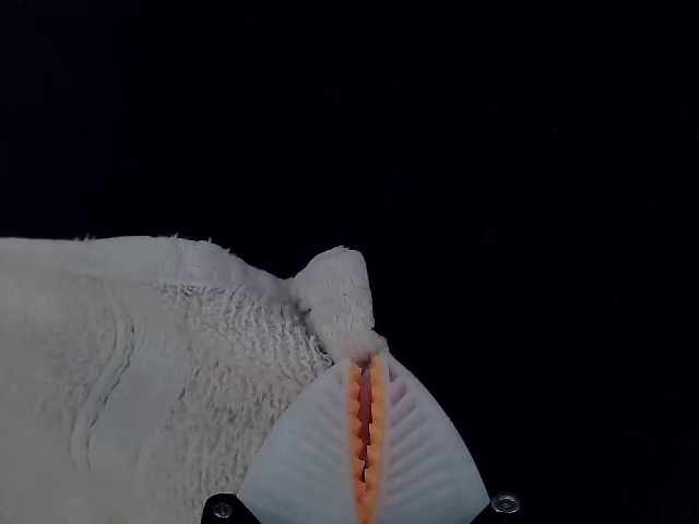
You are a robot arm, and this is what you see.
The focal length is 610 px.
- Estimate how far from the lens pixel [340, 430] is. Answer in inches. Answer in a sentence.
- Seen from the camera, pixel [340, 430] lies at a depth of 4.2 in.
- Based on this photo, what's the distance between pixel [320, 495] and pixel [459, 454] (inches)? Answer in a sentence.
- Pixel [320, 495] and pixel [459, 454] sit about 1.0 in from each other.
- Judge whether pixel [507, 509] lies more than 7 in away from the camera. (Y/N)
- N.
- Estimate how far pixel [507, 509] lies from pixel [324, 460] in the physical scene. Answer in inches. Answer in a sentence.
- A string stretched from pixel [324, 460] to pixel [507, 509] would measure 1.4 in.
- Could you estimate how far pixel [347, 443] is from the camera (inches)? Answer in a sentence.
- Pixel [347, 443] appears at a camera distance of 4.1 in.
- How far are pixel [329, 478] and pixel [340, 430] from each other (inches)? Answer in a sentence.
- Pixel [329, 478] and pixel [340, 430] are 0.4 in apart.
